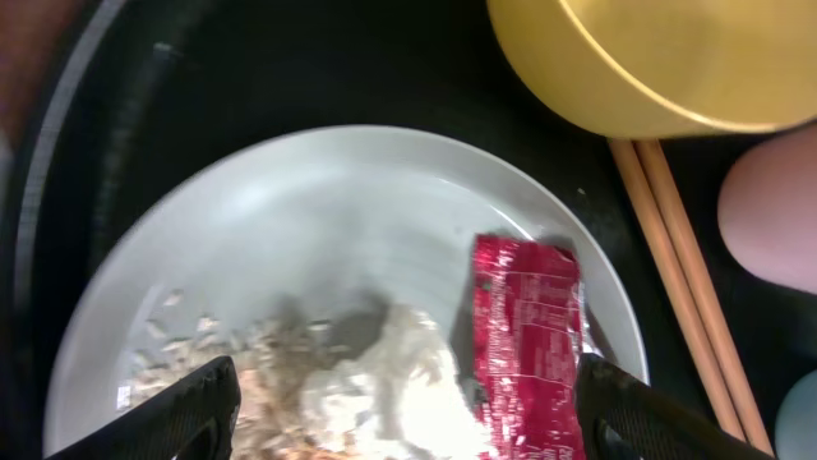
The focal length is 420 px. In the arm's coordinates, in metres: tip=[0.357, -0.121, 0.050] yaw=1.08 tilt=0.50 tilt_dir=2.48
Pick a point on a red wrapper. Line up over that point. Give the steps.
Red wrapper: at (526, 270)
Going straight down, the gripper lands at: (393, 331)
Error right in the picture ≈ 0.047 m
Error up in the picture ≈ 0.022 m
Picture right, in the arm's axes = (cos(yaw), sin(yaw)) = (cos(1.08), sin(1.08)) = (0.471, 0.882)
Picture up, in the arm's axes = (-sin(yaw), cos(yaw)) = (-0.882, 0.471)
Move = error right · picture right + error up · picture up = 0.047 · (0.471, 0.882) + 0.022 · (-0.882, 0.471) = (0.003, 0.052) m
Target = tip + move = (0.357, -0.121) + (0.003, 0.052) = (0.360, -0.069) m
Length of the move = √(0.003² + 0.052²) = 0.052 m
Lined up to begin with (within 0.02 m)? 0.052 ≥ 0.02, so no
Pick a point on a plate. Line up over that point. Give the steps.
Plate: at (319, 230)
Going straight down, the gripper lands at: (393, 331)
Error right in the picture ≈ -0.027 m
Error up in the picture ≈ 0.036 m
Picture right, in the arm's axes = (cos(yaw), sin(yaw)) = (cos(1.08), sin(1.08)) = (0.471, 0.882)
Picture up, in the arm's axes = (-sin(yaw), cos(yaw)) = (-0.882, 0.471)
Move = error right · picture right + error up · picture up = -0.027 · (0.471, 0.882) + 0.036 · (-0.882, 0.471) = (-0.044, -0.007) m
Target = tip + move = (0.357, -0.121) + (-0.044, -0.007) = (0.313, -0.128) m
Length of the move = √((-0.044)² + (-0.007)²) = 0.045 m
Lined up to begin with (within 0.02 m)? 0.045 ≥ 0.02, so no
